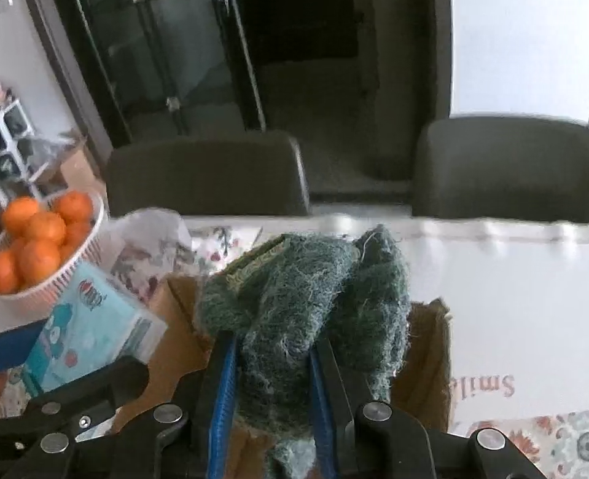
1. How far is the spot at pixel (401, 199) from me, looking through this camera? (in mm)
approx. 1651 mm
2. Which is farther from the spot the photo was taken from, the spot at pixel (166, 316) or the spot at pixel (32, 173)?
the spot at pixel (32, 173)
3. Tell me how far it is between the spot at pixel (583, 200) and the spot at pixel (513, 209). (in mm)
approx. 149 mm
